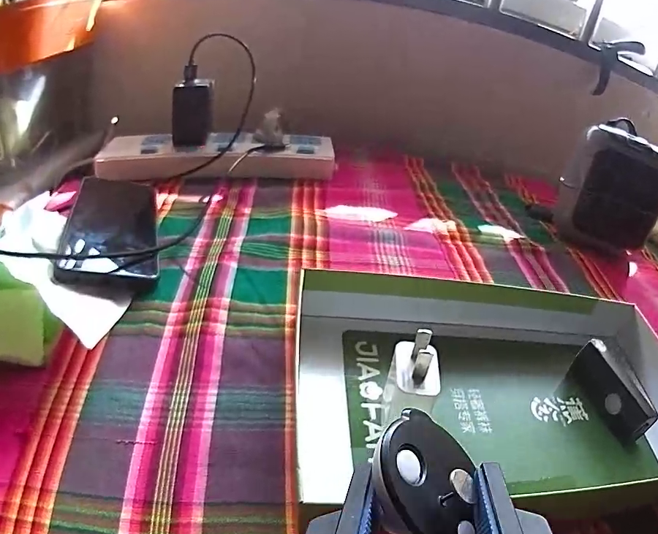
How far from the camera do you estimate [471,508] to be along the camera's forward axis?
0.10 m

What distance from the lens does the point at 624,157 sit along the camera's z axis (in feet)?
1.23

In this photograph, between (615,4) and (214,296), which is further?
(615,4)

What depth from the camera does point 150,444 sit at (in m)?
0.19

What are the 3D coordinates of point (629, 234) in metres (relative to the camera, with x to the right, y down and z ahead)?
(0.313, -0.050, 0.404)

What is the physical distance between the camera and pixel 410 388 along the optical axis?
18.4 cm

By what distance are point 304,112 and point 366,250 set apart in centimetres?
30.4

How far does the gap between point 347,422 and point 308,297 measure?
0.277ft

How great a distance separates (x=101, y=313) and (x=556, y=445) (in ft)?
0.91

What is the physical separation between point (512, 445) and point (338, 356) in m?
0.11

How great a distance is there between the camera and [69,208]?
1.252 ft

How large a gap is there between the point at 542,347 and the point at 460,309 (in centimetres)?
6.5

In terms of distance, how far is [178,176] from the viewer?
16.79 inches

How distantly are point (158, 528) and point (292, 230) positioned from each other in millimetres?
243

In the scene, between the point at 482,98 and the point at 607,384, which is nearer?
the point at 607,384

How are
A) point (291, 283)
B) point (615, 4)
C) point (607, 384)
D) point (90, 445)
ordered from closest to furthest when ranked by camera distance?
1. point (90, 445)
2. point (607, 384)
3. point (291, 283)
4. point (615, 4)

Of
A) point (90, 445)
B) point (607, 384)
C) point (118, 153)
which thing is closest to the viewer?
point (90, 445)

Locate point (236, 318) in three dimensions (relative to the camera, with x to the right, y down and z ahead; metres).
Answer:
(-0.057, 0.029, 0.271)

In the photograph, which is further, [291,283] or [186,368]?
[291,283]

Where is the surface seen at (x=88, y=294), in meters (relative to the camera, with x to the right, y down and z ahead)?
(-0.153, 0.009, 0.257)

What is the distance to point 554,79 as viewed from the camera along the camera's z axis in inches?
20.88

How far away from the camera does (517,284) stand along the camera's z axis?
0.34m

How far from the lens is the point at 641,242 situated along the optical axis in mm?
405
